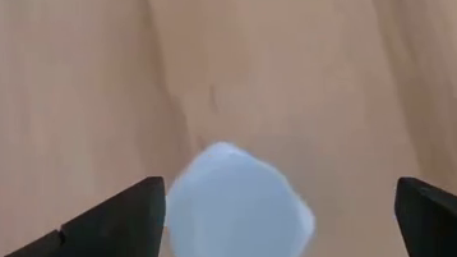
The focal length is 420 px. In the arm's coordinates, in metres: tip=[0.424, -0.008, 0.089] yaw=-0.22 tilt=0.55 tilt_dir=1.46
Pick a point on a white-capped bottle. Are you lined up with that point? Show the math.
White-capped bottle: at (238, 216)
Where the gripper would land: (284, 194)
Gap right in the image: about -0.015 m
Gap up in the image: about -0.006 m
Image right, in the arm's axes = (cos(yaw), sin(yaw)) = (cos(-0.22), sin(-0.22)) = (0.976, -0.218)
Image up, in the arm's axes = (-sin(yaw), cos(yaw)) = (0.218, 0.976)
Move = gap right * image right + gap up * image up = -0.015 * (0.976, -0.218) + (-0.006) * (0.218, 0.976) = (-0.016, -0.003) m
Target = tip + move = (0.424, -0.008) + (-0.016, -0.003) = (0.408, -0.011) m
Distance to move = sqrt((-0.016)^2 + (-0.003)^2) = 0.016 m
Lined up (within 0.02 m)? 0.016 < 0.02, so yes
